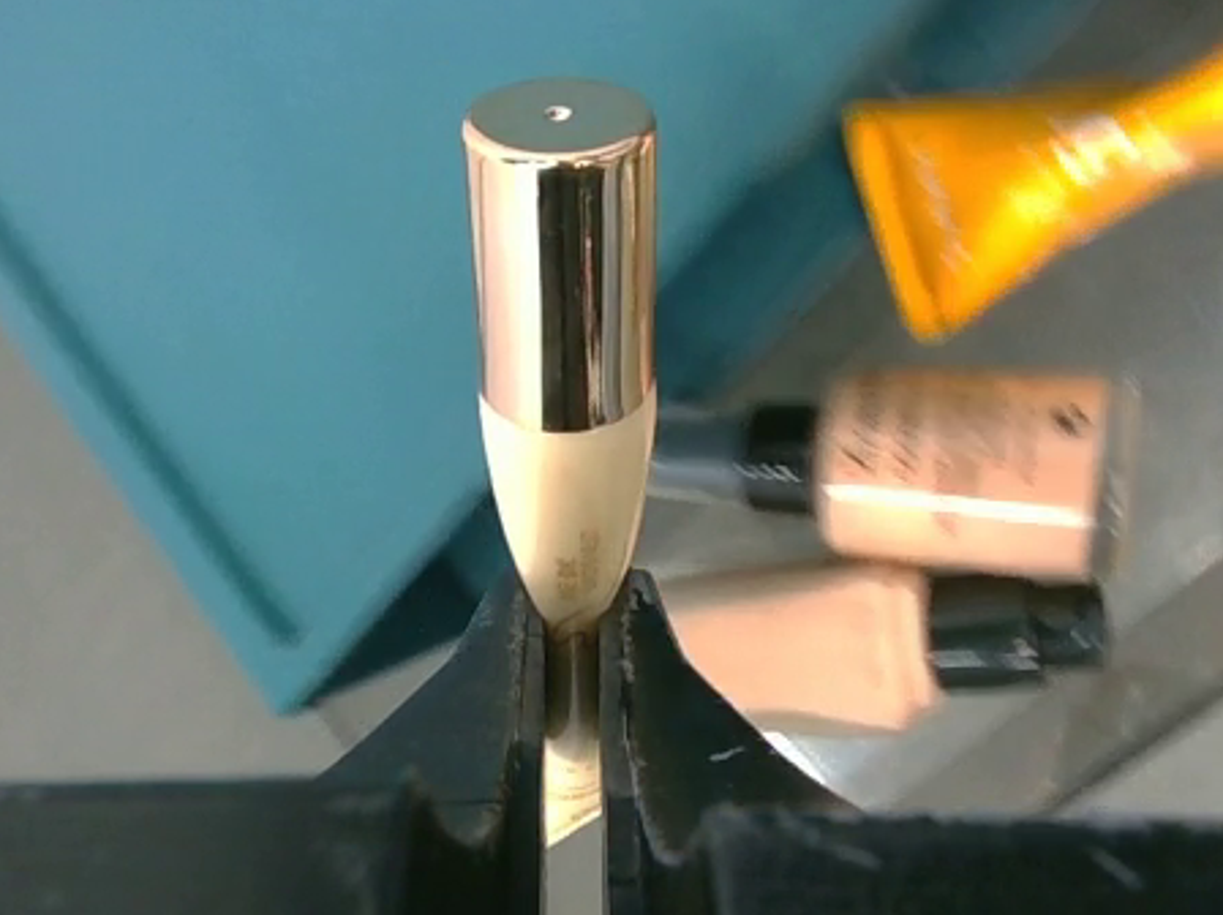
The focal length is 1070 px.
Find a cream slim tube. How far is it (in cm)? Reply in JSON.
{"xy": [562, 151], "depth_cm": 9.0}
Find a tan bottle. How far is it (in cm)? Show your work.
Position in the image: (924, 469)
Edge pixels: (888, 558), (896, 371)
Size in the image = √((896 - 888)² + (558 - 371)²) = 187 px
True size ≈ 3.5 cm
Depth = focal length × true size / size in the image = 1070 × 3.5 / 187 = 20.0 cm
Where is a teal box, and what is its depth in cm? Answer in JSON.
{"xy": [167, 50], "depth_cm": 21.7}
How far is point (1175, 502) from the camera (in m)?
0.28
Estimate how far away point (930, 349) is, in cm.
30.1
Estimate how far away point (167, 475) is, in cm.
22.8
